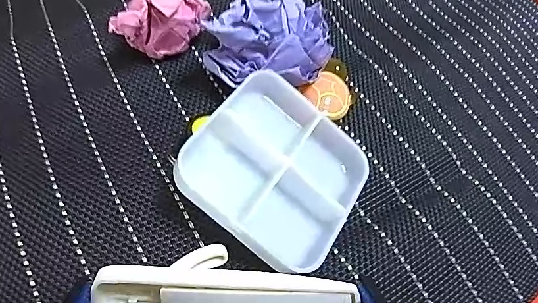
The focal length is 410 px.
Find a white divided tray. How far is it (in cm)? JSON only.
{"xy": [273, 169], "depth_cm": 13.6}
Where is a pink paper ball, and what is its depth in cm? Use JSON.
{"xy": [162, 11], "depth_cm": 15.4}
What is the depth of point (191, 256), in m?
0.127
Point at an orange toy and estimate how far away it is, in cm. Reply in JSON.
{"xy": [329, 93], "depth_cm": 16.3}
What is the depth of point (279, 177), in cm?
13.6
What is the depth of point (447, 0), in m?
0.245
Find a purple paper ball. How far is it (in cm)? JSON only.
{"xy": [273, 34], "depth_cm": 15.2}
